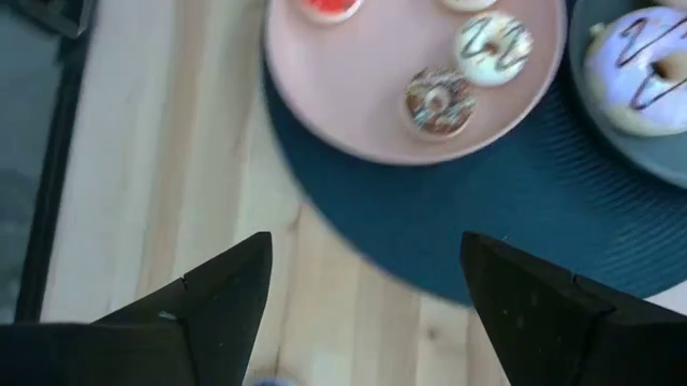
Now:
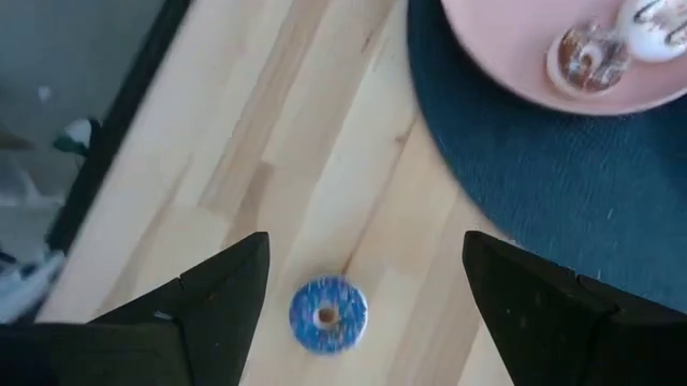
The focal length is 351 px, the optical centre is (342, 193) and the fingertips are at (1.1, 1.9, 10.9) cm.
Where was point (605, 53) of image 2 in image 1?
[448, 94]
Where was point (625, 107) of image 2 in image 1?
[488, 138]
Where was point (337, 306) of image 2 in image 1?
out of view
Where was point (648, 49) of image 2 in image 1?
[486, 77]
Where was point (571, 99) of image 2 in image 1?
[432, 145]
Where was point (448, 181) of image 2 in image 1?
[348, 253]
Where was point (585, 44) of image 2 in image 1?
[426, 92]
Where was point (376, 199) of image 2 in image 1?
[287, 290]
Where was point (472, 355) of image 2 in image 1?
out of view
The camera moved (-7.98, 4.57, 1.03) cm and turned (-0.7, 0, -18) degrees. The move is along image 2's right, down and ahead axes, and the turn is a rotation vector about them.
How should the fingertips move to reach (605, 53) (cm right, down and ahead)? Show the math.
Match in image 1: (448, 94)
Lens distortion: small
With the camera's turn undone = (448, 94) rotated by (0.7, 0, 18) degrees = (474, 127)
Shift in x = 474 - 605 = -131 px
Pixels from centre = 474 - 342 = 132 px
Depth = (focal length × move right - pixels from centre × move ahead) / shift = (351 × (-7.98) - 132 × 1.03) / (-131) = (-2800.98 - 135.96) / (-131) = -2936.94 / (-131) = 22.4 cm
Right of the camera ≈ 17.1 cm
Down from the camera ≈ -9.1 cm
From the fingertips = (right, down, depth) - fingertips = (17.1, -9.1, 22.4) - (1.1, 1.9, 10.9) = (16.0, -11.0, 11.5) cm
Is that point where the fingertips would close? no
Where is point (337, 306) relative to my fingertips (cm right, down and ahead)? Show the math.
Match in image 1: out of view, so can't triangulate
Depth ≈ 21.0 cm
Right of the camera = (x - centre x) × depth / focal length = (337 - 342) × 21.0 / 351 = -0.3 cm
Down from the camera = (y - centre y) × depth / focal length = (306 - 193) × 21.0 / 351 = 6.8 cm
From the fingertips = (right, down, depth) - fingertips = (-0.3, 6.8, 21.0) - (1.1, 1.9, 10.9) = (-1.4, 4.9, 10.1) cm
Is that point where the fingertips would close? no
